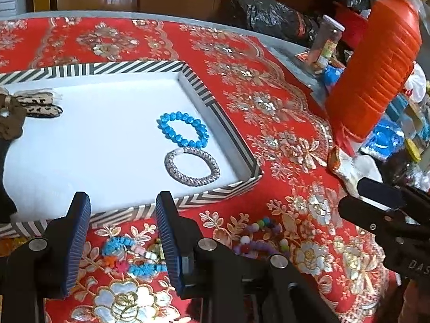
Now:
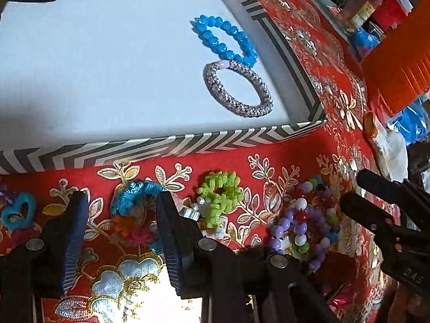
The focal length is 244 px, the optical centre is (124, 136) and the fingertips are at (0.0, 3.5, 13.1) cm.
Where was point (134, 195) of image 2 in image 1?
[117, 245]
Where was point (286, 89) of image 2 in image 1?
[235, 157]
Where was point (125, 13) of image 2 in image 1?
[108, 121]
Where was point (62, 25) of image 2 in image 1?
[64, 134]
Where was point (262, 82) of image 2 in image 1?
[211, 157]
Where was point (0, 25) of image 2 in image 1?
[23, 136]
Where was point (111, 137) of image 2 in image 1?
[101, 210]
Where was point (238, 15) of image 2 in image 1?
[196, 103]
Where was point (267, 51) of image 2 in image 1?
[219, 130]
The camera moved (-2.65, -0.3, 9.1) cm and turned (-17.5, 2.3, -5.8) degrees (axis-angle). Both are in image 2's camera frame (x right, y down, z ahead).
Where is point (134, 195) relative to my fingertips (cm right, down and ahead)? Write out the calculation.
Match in image 1: (117, 245)
Lens distortion: too large to triangulate
Depth by eye ≈ 13.2 cm
Right of the camera = (x − centre x) × depth / focal length = (134 − 124) × 13.2 / 244 = 0.5 cm
Down from the camera = (y − centre y) × depth / focal length = (195 − 136) × 13.2 / 244 = 3.2 cm
Offset = (right, down, depth) − fingertips = (0.5, 3.2, 13.2) − (0.0, 3.5, 13.1) = (0.5, -0.3, 0.1) cm
Between the fingers? yes
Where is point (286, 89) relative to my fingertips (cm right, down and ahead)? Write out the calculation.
Match in image 1: (235, 157)
Lens distortion: too large to triangulate
Depth by eye ≈ 18.6 cm
Right of the camera ≈ 15.0 cm
Down from the camera ≈ -4.3 cm
Offset = (right, down, depth) − fingertips = (15.0, -4.3, 18.6) − (0.0, 3.5, 13.1) = (15.0, -7.8, 5.5) cm
Between the fingers? no
